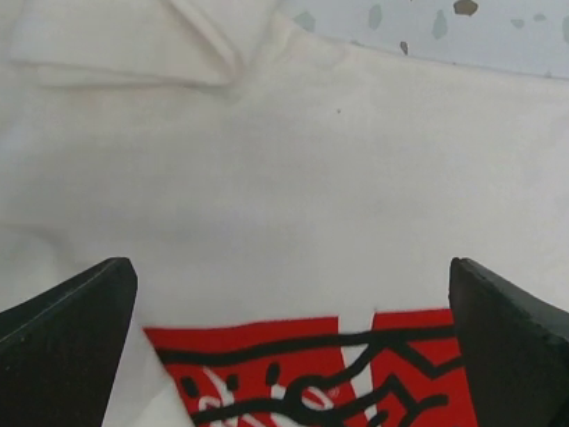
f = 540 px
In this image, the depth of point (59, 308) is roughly 10.9 cm.
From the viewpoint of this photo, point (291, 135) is 23.7 cm away.
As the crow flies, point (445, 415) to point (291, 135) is 17.1 cm.
